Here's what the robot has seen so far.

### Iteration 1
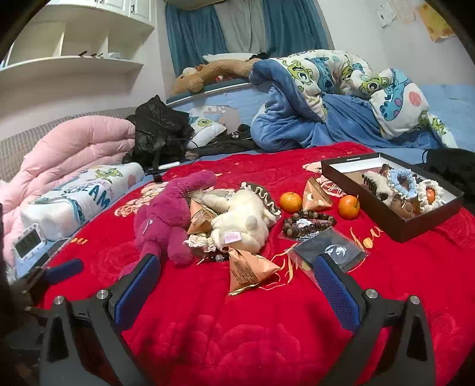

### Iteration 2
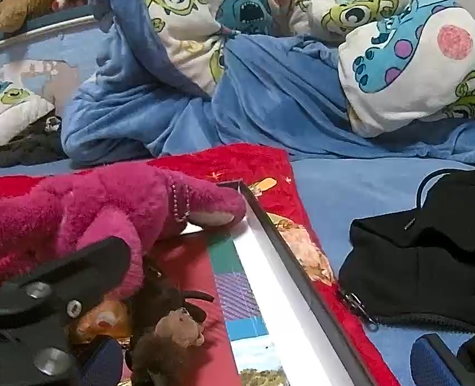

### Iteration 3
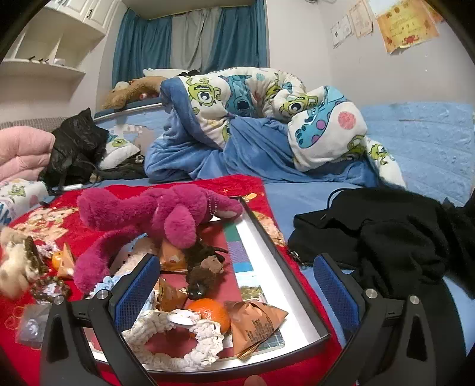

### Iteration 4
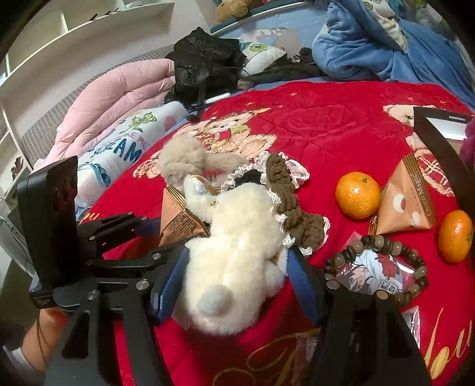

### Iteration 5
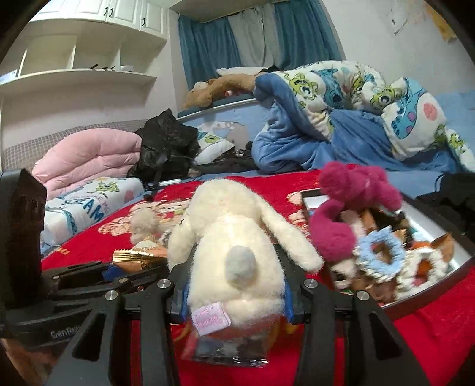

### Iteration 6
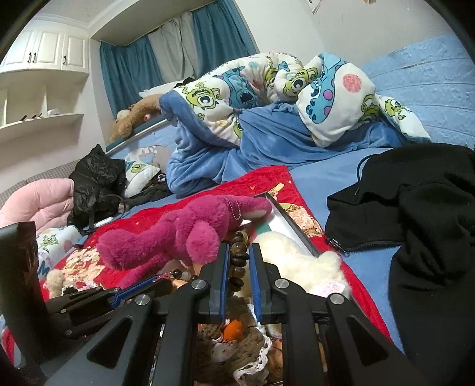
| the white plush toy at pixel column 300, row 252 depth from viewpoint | 13.3 centimeters |
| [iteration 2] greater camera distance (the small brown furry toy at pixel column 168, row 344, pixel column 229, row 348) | Pixel column 229, row 348 |
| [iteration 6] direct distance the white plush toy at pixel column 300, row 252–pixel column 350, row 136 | 64.5 centimeters |
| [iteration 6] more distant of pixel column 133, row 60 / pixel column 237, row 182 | Pixel column 133, row 60 |
